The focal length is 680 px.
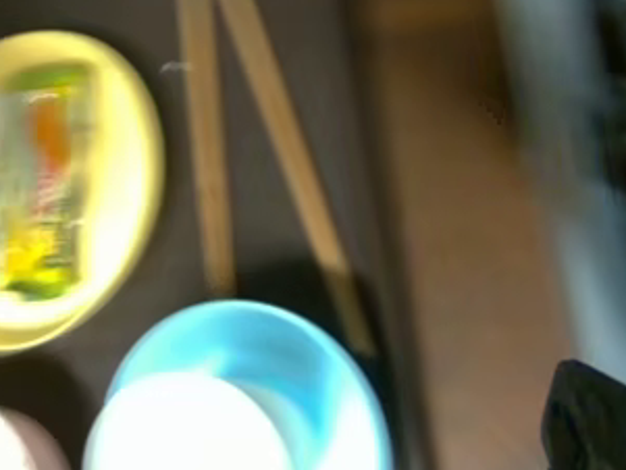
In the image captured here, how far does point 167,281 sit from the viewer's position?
34.7 cm

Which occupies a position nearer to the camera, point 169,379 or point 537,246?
point 169,379

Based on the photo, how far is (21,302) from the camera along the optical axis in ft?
1.180

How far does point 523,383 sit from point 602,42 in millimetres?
150

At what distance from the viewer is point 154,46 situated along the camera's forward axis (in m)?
0.371

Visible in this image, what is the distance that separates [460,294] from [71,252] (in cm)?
20.2

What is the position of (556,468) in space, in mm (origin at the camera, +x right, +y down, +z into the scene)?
(32, 31, 99)

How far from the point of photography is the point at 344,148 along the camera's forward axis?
0.335m

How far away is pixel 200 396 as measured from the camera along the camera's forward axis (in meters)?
0.243

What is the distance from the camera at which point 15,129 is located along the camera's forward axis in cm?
37.4

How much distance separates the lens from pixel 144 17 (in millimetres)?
376

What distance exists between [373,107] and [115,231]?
150mm

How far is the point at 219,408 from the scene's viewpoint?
241 mm

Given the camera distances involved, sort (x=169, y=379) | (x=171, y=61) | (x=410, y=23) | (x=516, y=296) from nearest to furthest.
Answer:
1. (x=169, y=379)
2. (x=516, y=296)
3. (x=410, y=23)
4. (x=171, y=61)

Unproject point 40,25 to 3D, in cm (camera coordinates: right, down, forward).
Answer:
(-17.1, -13.1, 39.5)

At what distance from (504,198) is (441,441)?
10.9cm

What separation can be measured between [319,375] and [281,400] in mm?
29

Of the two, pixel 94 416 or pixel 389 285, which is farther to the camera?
pixel 94 416

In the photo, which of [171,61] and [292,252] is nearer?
[292,252]

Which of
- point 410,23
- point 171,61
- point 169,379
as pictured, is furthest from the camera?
point 171,61

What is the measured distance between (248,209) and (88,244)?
94mm

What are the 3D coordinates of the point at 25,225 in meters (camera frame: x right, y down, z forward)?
(-0.165, -0.005, 0.369)

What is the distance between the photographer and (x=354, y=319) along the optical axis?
320 millimetres
